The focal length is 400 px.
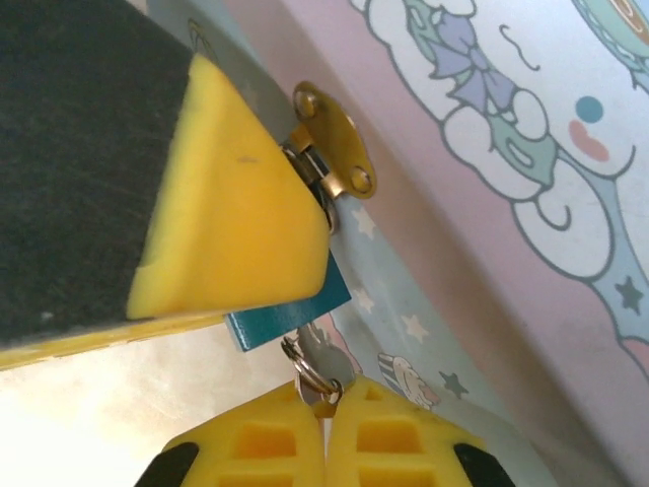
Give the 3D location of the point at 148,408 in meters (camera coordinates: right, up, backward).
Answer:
(-0.060, -0.055, -0.135)

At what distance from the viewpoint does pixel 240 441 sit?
0.224ft

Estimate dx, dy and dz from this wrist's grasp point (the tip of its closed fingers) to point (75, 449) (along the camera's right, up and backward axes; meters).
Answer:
(-0.083, -0.031, -0.036)

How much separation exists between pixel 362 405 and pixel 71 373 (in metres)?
0.111

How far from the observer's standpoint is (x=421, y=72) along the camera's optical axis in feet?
0.200

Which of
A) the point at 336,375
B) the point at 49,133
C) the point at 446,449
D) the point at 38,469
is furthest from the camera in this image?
the point at 38,469

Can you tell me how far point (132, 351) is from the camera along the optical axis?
138 millimetres

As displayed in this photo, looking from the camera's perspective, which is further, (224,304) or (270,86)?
(270,86)

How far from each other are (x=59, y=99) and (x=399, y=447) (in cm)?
7.2

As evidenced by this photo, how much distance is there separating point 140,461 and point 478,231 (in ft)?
0.439

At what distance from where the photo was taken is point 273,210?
2.18 inches

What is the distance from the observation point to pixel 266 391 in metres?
0.142

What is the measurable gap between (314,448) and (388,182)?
4.3cm

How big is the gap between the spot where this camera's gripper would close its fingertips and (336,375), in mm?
11

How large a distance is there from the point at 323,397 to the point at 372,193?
0.138 feet

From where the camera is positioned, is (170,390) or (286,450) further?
(170,390)

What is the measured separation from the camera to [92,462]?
0.425ft

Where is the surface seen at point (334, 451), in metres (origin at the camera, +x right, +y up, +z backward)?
(0.001, -0.031, -0.061)

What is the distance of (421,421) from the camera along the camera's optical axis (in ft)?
0.228

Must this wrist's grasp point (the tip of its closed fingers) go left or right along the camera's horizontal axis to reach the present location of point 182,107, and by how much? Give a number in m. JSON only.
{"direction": "left", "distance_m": 0.017}

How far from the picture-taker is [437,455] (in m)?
0.060

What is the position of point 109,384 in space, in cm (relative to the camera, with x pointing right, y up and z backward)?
(-7.4, -4.7, -13.5)

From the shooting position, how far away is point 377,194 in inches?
2.53

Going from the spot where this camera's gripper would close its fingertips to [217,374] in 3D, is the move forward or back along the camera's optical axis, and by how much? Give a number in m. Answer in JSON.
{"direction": "forward", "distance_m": 0.048}

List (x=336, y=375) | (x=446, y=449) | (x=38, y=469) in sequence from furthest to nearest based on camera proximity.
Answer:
(x=38, y=469), (x=336, y=375), (x=446, y=449)

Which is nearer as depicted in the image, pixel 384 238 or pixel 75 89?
pixel 75 89
